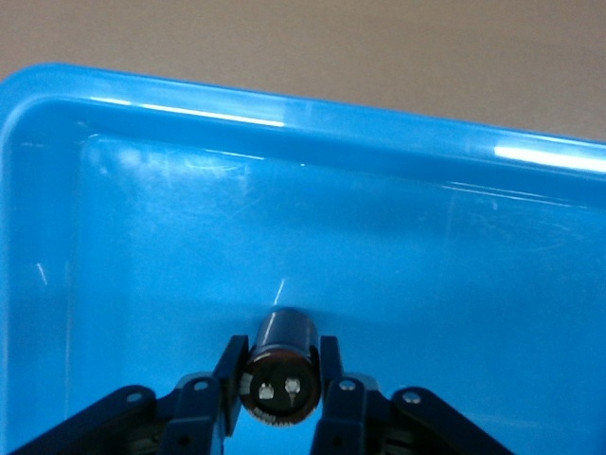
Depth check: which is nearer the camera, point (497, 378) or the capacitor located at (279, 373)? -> The capacitor located at (279, 373) is closest.
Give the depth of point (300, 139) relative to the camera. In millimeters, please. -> That's 143 mm.
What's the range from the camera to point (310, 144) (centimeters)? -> 14.7 cm or so.
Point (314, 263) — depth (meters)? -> The camera is 0.176 m from point (314, 263).
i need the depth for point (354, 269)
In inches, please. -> It's about 6.9 in away.
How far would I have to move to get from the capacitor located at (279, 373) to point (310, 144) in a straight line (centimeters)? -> About 8.8 cm apart.
